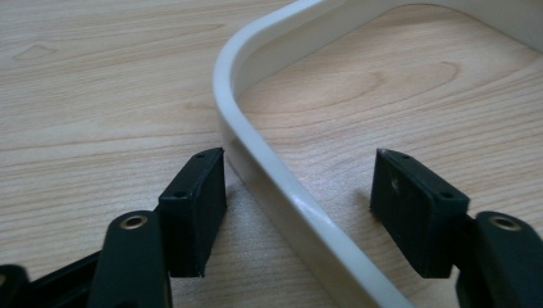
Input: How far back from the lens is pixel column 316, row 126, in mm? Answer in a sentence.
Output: Pixel column 316, row 126 has a depth from the camera of 126 mm.
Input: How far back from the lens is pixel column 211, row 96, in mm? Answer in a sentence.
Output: Pixel column 211, row 96 has a depth from the camera of 135 mm.
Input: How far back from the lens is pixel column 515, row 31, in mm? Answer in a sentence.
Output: Pixel column 515, row 31 has a depth from the camera of 158 mm.
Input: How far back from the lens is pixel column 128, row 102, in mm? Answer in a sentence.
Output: Pixel column 128, row 102 has a depth from the camera of 133 mm.
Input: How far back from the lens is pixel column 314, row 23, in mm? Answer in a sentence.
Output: Pixel column 314, row 23 has a depth from the camera of 143 mm.
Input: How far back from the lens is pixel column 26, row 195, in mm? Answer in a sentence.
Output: Pixel column 26, row 195 has a depth from the camera of 109 mm.
